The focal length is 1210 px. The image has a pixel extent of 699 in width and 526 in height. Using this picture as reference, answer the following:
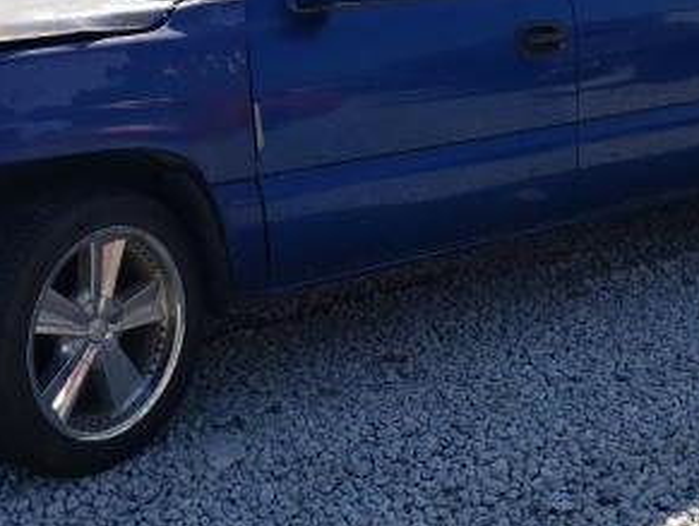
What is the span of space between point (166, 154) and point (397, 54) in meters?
0.87

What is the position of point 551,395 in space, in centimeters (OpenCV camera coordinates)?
(66, 43, 406)

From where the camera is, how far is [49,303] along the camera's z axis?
3.37 metres

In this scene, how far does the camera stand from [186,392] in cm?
397

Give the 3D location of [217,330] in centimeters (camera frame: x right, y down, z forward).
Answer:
(-51, 26, 469)

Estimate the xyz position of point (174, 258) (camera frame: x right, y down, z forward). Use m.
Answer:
(-0.52, -0.02, 3.59)

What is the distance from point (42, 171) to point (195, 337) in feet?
2.32

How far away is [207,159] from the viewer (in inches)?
140

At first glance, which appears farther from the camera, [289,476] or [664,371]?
[664,371]

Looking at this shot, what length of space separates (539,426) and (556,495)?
442mm

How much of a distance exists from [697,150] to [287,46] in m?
2.04

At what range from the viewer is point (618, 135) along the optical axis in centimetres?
458

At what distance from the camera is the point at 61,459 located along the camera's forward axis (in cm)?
341

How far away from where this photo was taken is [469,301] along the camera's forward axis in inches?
196

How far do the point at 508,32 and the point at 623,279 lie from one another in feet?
4.93

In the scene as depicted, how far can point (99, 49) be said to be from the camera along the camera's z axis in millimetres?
3327

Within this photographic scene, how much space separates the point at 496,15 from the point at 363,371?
132cm

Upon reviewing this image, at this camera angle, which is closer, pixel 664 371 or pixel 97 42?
pixel 97 42

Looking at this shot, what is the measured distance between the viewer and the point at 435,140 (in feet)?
13.3

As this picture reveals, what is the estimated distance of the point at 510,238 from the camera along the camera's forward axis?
14.6ft

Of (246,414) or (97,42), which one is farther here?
(246,414)
